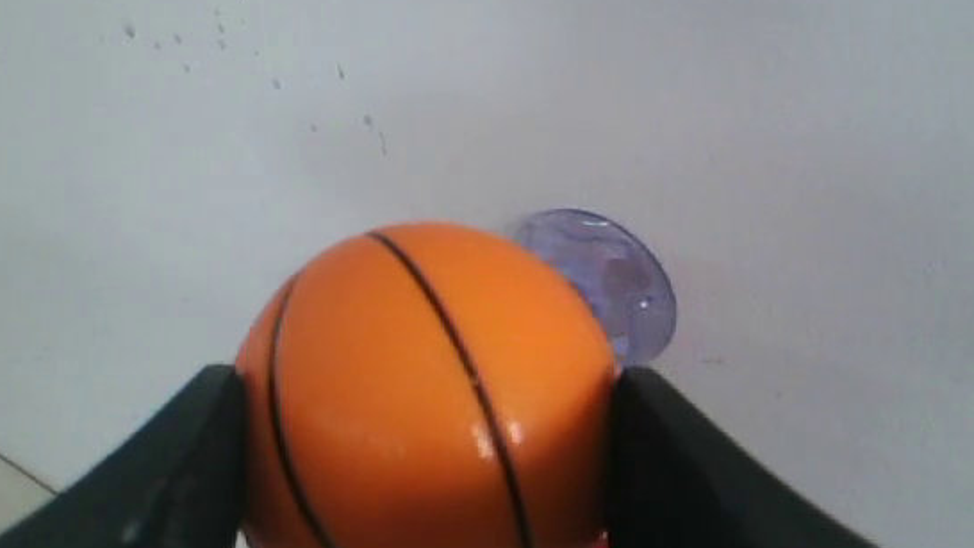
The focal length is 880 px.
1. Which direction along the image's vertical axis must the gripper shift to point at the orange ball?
up
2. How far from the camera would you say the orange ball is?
10.3cm
